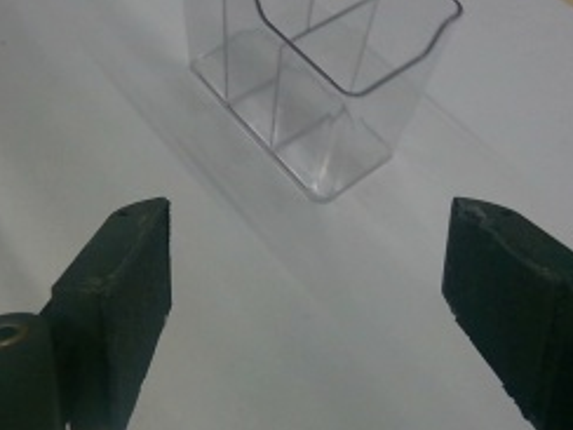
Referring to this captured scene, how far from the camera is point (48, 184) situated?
0.264 m

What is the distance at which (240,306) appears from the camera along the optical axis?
24.3 centimetres

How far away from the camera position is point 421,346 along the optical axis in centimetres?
24.3

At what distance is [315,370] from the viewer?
9.17 inches

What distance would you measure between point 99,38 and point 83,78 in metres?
0.034

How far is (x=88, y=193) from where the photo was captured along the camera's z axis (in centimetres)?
26.4

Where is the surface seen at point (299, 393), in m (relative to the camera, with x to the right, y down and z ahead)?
(0.006, 0.079, 0.228)

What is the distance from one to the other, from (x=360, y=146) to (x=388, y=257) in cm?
5.8

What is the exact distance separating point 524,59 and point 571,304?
0.312m

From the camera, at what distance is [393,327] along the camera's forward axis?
0.806 ft

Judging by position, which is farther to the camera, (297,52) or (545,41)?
(545,41)

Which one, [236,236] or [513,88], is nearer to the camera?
[236,236]

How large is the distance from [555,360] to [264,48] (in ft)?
0.605

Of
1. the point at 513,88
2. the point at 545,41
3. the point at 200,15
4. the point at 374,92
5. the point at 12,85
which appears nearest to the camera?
the point at 374,92

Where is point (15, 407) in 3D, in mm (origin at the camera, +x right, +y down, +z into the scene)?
(-29, 21, 54)

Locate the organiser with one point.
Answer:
(318, 52)

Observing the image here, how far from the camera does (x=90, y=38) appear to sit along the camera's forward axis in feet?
1.032

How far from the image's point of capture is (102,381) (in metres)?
0.069
